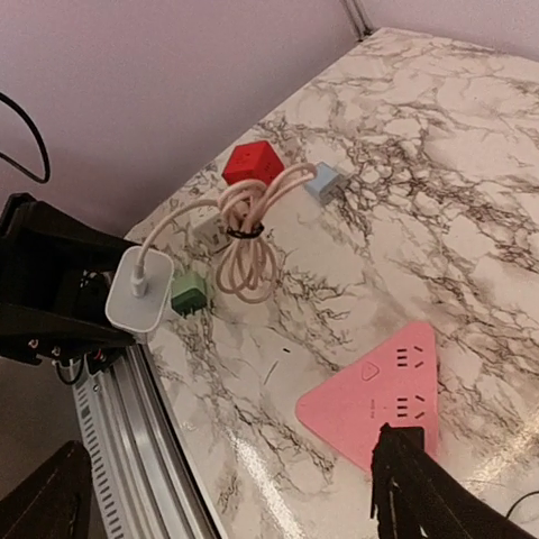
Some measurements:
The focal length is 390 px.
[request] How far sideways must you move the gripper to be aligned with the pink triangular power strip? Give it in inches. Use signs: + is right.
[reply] 5.2
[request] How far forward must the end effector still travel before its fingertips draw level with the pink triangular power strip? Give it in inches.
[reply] 5.7
